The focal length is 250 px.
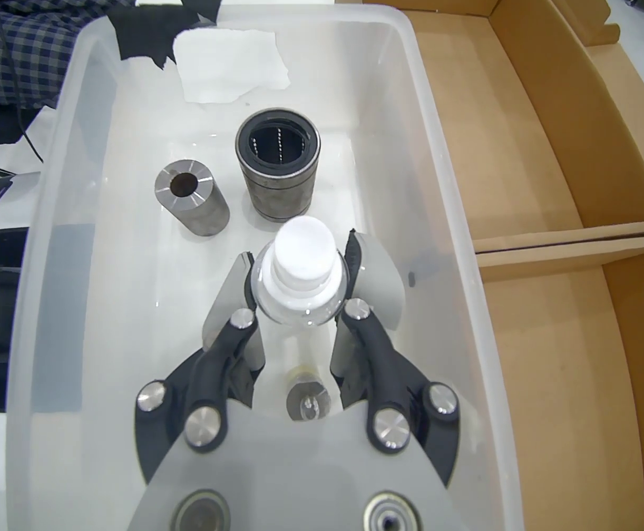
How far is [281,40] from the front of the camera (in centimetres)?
14.7

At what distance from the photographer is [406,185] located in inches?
6.03

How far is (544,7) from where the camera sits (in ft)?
0.744

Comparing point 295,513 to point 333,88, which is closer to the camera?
point 295,513

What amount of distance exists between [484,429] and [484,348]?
0.108 feet

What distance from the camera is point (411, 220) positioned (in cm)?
15.1

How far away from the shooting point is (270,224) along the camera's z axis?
20.8cm

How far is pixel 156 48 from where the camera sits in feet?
0.452

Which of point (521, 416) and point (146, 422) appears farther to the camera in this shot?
point (521, 416)

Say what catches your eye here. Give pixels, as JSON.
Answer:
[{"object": "dark grey cylindrical bearing", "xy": [277, 165]}]

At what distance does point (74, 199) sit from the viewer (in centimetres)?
11.1

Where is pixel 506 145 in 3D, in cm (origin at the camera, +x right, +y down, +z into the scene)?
(18.7, -12.2, 24.9)

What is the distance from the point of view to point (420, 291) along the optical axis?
0.485 feet

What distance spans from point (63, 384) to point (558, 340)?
1.104 feet

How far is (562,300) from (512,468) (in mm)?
191

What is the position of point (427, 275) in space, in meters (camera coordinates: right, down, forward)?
(0.056, 0.006, 0.139)

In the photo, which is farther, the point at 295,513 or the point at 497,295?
the point at 497,295

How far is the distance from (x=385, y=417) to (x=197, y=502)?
42 millimetres
